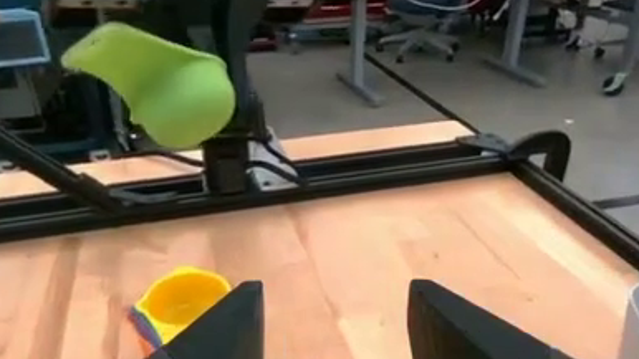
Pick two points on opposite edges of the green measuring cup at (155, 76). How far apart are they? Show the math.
True size ≈ 4.5 cm
Opposite edges: (128, 109), (182, 44)
Size in the image = √((182 − 128)² + (109 − 44)²) = 85 px
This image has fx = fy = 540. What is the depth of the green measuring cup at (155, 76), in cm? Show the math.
Depth = focal length × true size ÷ size in the image = 540 × 4.5 ÷ 85 = 28.6 cm
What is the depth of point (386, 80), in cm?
365.4
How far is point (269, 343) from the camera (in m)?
0.44
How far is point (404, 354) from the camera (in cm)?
42.6
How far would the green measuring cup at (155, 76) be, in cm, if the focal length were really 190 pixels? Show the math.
Depth = focal length × true size ÷ size in the image = 190 × 4.5 ÷ 85 = 10.1 cm
